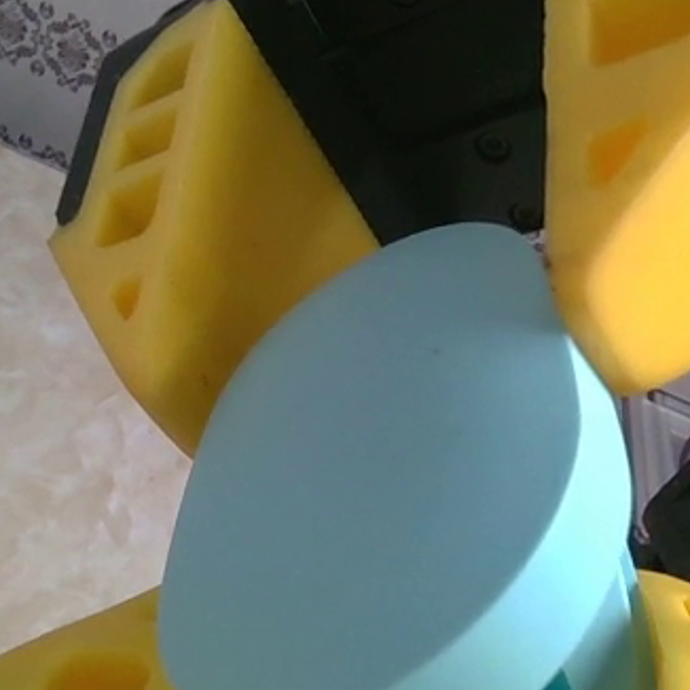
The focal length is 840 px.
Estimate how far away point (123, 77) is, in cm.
12.3
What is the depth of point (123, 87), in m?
0.12
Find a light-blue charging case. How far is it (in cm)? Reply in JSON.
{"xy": [401, 619], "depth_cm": 6.0}
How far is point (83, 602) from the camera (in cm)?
43.6
